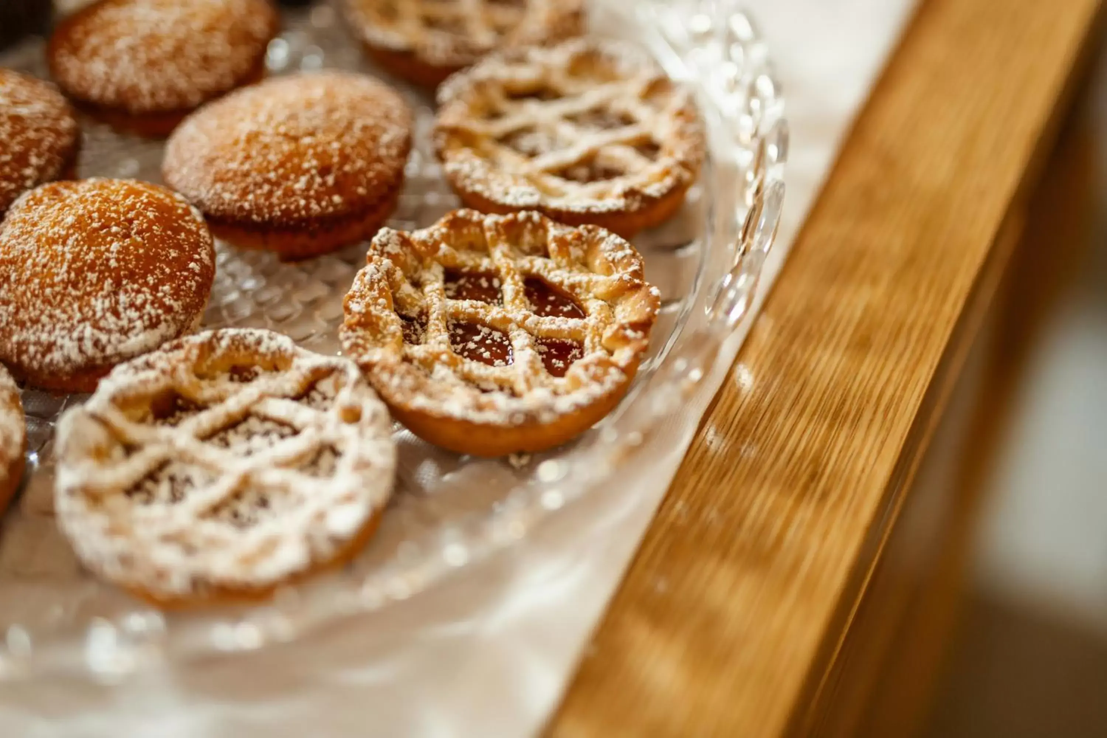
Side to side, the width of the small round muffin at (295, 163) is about 0.06 m.
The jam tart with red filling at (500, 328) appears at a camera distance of 0.30 m.
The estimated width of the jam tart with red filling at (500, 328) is 0.07 m.
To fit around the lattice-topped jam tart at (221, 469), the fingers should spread 0.07 m.
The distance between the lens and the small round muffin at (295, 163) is 0.33 m.
